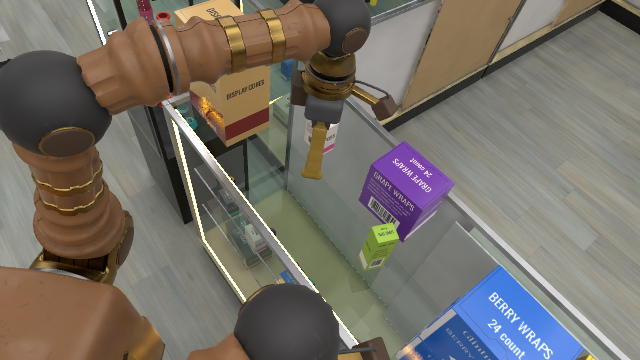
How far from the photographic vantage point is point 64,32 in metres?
2.790

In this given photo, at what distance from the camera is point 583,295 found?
2.117 meters

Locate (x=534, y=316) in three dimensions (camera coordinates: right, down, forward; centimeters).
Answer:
(32.2, 20.5, 62.2)

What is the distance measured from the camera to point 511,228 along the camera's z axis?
7.550 feet

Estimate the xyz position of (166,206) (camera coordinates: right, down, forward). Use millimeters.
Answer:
(-791, 137, 2133)

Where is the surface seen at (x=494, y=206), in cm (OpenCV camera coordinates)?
(100.1, 15.2, 237.4)

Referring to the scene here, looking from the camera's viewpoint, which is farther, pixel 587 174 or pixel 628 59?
pixel 628 59

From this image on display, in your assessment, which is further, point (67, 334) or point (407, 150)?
point (407, 150)

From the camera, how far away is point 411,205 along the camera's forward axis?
923 millimetres

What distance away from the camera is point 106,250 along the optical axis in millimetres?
573

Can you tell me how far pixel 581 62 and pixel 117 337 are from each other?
3777 millimetres

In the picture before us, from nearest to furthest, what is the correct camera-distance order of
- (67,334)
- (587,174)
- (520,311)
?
(67,334) → (520,311) → (587,174)

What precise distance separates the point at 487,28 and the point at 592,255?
4.654ft

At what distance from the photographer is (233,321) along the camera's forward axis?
184.5cm

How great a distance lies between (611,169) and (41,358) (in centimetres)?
309.7

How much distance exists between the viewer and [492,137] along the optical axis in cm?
269.0

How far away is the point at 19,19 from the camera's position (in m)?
2.812

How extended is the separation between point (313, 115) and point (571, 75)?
131.88 inches

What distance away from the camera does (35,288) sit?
19.85 inches

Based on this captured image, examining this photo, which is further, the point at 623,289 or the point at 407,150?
the point at 623,289

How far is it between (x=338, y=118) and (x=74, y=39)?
2.912 meters

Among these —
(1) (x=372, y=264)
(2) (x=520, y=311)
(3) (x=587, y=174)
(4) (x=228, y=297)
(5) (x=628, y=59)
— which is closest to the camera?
(2) (x=520, y=311)

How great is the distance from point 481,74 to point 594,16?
1.671m
